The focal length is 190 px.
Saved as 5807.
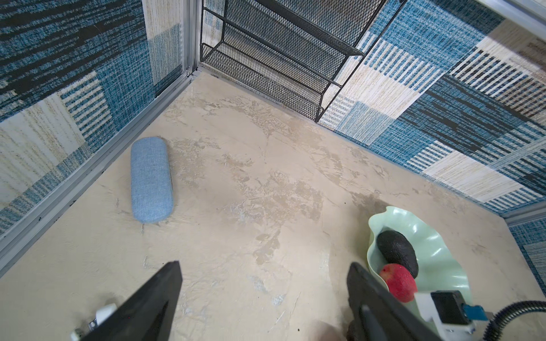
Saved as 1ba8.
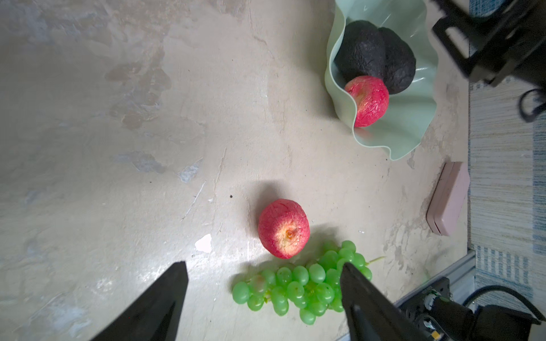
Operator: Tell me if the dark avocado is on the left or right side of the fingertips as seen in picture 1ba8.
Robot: right
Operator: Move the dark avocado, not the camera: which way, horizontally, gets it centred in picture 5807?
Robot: left
